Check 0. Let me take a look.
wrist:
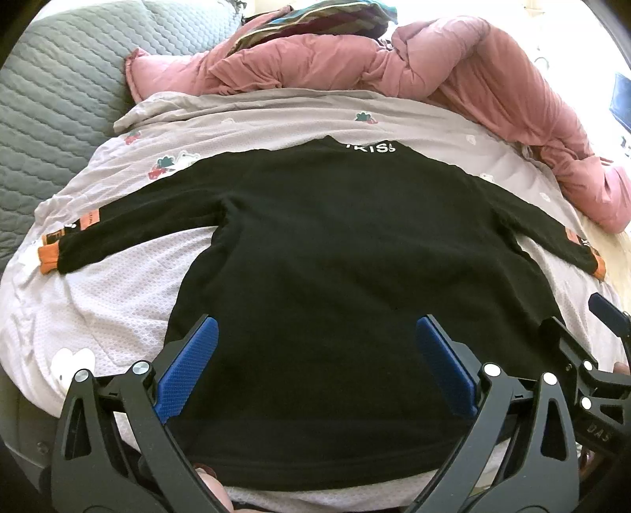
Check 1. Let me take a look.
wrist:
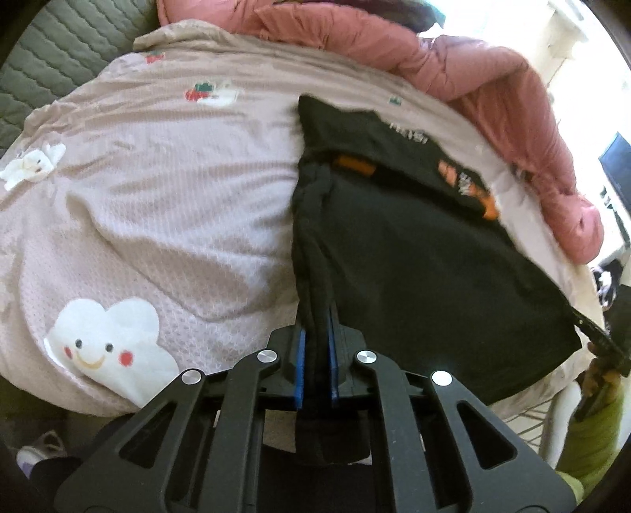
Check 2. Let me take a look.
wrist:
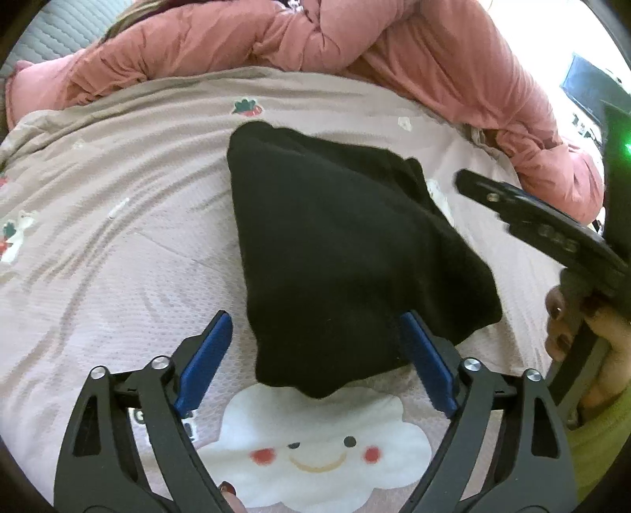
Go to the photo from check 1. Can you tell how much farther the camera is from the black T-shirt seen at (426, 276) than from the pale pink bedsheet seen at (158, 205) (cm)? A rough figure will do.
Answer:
about 4 centimeters
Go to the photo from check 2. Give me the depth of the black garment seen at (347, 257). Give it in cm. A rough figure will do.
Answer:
about 12 centimeters
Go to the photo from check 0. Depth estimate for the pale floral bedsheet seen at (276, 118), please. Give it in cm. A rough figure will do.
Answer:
about 48 centimeters
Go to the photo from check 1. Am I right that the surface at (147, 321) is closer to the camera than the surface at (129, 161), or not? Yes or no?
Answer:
yes
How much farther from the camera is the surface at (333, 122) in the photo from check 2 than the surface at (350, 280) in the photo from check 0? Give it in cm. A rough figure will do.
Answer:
13 centimeters
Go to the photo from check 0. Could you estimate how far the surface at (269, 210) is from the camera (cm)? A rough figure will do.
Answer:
about 27 centimeters
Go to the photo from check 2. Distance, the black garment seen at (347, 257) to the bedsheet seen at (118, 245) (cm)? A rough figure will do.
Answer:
about 20 centimeters
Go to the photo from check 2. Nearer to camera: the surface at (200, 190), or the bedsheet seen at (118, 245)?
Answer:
the bedsheet seen at (118, 245)
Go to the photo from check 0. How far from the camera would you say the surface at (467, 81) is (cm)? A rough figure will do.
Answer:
about 47 centimeters
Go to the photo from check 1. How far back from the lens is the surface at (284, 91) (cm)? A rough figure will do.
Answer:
about 36 centimeters
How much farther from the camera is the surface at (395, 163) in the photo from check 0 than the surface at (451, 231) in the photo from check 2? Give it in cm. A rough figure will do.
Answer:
20 centimeters
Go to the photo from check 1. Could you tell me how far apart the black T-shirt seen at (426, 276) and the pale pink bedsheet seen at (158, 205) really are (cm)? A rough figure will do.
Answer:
about 23 centimeters
